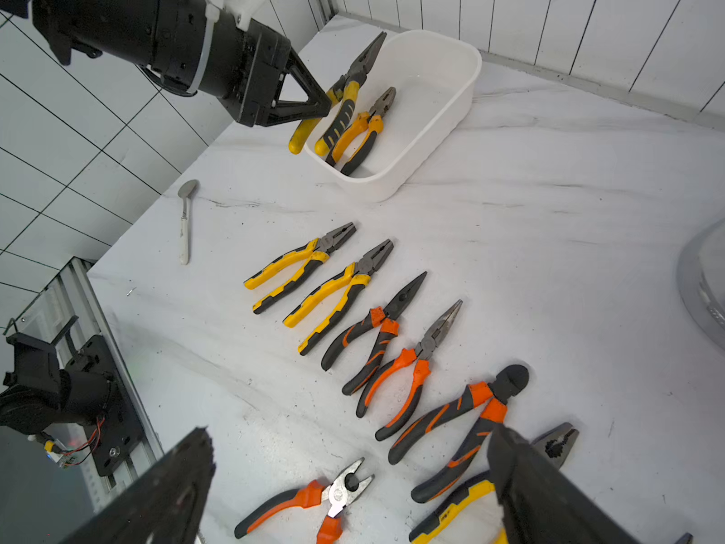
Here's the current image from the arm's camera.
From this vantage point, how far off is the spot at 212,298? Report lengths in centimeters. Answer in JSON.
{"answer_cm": 46.0}
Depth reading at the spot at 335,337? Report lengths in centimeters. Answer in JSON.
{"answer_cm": 38.4}
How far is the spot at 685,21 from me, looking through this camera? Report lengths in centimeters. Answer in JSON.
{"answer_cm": 35.4}
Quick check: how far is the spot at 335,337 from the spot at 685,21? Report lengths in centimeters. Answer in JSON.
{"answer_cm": 52.2}
